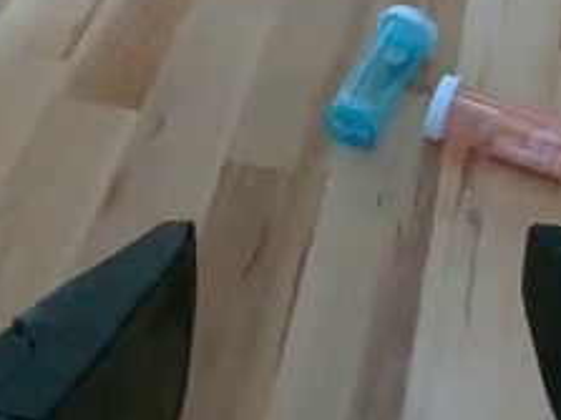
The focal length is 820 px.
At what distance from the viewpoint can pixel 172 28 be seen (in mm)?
383

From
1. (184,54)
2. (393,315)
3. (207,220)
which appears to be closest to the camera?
(393,315)

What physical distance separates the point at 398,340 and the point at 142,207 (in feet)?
0.374

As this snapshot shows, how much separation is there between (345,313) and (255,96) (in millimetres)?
110

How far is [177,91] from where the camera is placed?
1.186 ft

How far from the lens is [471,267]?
0.303 m

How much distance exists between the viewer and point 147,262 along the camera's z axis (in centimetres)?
9.1

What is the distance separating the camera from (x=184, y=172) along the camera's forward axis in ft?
1.106

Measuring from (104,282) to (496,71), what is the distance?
297 millimetres

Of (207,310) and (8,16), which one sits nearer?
(207,310)

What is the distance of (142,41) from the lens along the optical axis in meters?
0.380

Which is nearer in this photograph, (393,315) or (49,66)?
(393,315)

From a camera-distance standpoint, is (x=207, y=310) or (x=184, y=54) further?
(x=184, y=54)

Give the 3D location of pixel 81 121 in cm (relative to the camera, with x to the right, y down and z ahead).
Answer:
(-8.7, -3.9, 35.7)

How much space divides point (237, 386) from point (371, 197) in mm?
90

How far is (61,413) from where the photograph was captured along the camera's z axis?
2.43 inches

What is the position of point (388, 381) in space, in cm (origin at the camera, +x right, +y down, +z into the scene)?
(3.7, 5.7, 28.4)

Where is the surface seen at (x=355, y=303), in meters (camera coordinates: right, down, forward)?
(0.027, 0.033, 0.300)

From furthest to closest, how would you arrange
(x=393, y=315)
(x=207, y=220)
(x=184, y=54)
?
1. (x=184, y=54)
2. (x=207, y=220)
3. (x=393, y=315)

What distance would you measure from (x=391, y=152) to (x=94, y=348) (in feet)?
0.892

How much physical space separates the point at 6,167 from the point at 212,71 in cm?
9.8

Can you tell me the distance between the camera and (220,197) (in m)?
0.330

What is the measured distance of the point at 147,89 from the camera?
364 mm
